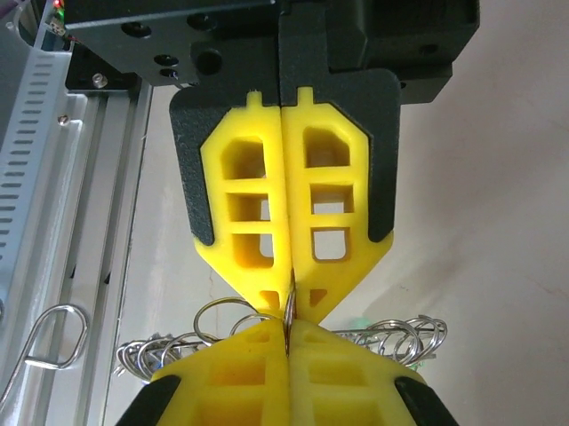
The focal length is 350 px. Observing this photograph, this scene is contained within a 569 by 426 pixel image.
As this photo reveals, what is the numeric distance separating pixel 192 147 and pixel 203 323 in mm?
218

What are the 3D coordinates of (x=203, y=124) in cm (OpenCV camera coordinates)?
(-1.9, -2.1, 8.3)

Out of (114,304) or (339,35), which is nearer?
(339,35)

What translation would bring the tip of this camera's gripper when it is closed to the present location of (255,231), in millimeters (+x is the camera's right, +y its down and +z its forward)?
(-8, -29, -5)

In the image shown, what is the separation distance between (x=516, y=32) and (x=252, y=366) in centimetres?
45.4

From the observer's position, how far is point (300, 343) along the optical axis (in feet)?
0.249

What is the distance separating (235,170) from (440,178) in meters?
0.272

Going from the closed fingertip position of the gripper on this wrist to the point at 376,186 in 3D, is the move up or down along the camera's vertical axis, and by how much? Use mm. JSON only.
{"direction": "up", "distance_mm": 40}

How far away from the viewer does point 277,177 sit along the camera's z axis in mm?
84

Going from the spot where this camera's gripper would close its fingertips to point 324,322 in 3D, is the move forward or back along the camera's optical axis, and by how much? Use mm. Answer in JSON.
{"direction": "forward", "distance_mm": 181}

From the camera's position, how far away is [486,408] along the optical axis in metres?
0.255

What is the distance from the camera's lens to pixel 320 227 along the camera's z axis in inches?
3.51

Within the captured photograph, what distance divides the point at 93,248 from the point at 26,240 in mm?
58

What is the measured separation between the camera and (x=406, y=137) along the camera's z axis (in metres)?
0.329

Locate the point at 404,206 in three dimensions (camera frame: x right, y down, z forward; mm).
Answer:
(107, -6, 306)

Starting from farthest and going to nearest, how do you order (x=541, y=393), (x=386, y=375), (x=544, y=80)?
(x=544, y=80) → (x=541, y=393) → (x=386, y=375)

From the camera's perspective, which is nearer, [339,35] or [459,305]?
[339,35]

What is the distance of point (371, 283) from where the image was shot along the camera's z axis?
0.285m

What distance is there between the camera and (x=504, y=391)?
0.259m

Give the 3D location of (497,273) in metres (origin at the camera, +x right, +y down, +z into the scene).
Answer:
(0.178, 0.051, 0.288)

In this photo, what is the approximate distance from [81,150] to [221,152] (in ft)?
0.968

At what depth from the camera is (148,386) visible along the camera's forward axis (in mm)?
60

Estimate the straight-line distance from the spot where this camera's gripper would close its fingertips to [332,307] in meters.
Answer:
0.015

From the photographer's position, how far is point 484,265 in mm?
290

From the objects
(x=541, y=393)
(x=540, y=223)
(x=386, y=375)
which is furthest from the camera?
(x=540, y=223)

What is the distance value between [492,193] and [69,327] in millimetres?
373
